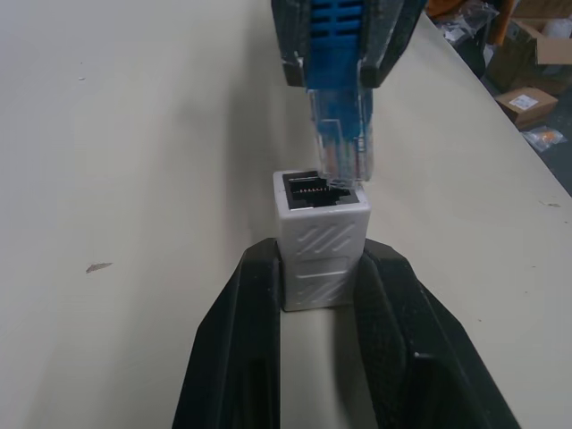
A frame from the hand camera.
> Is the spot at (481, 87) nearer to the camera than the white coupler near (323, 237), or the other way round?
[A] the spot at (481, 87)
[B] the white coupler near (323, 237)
[B] the white coupler near (323, 237)
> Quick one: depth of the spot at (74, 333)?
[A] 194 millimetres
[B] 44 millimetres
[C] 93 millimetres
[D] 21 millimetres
[C] 93 millimetres
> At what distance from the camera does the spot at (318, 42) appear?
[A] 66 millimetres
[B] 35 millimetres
[A] 66 millimetres
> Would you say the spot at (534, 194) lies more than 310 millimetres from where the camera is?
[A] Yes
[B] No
[B] No
